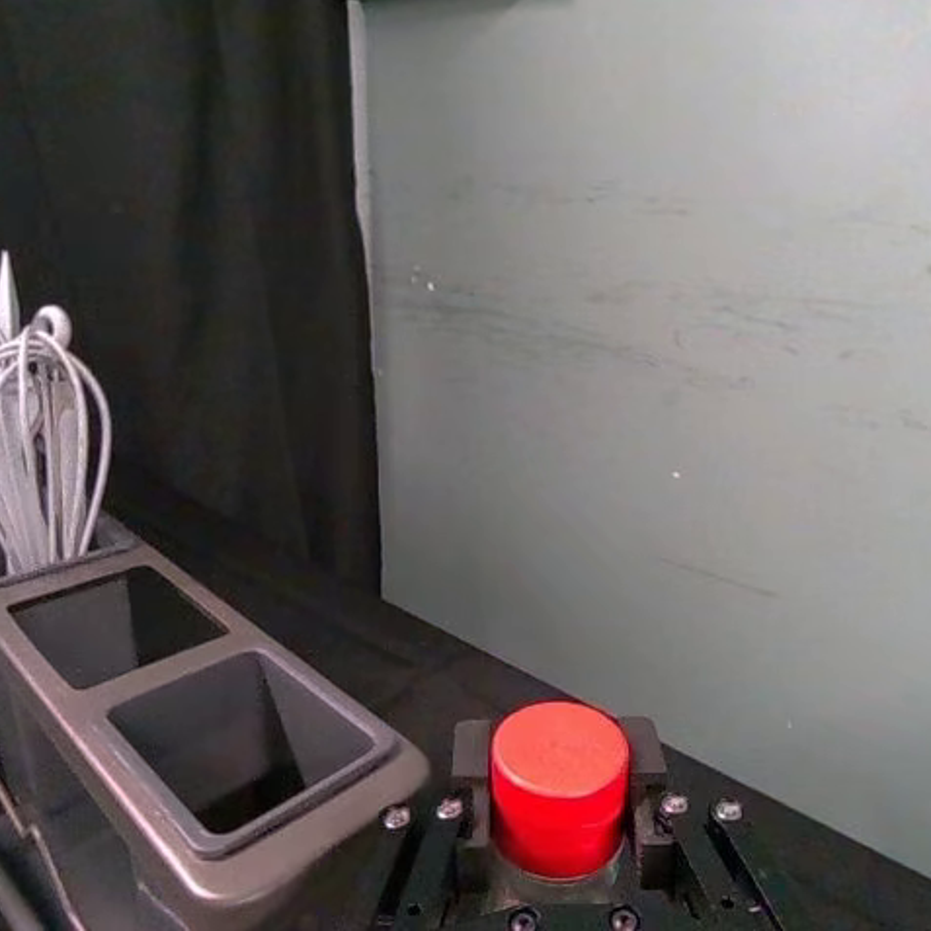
Q: gripper aperture needed for the red cap?
A. 2.4 cm
B. 0.7 cm
C. 1.3 cm
A: A. 2.4 cm
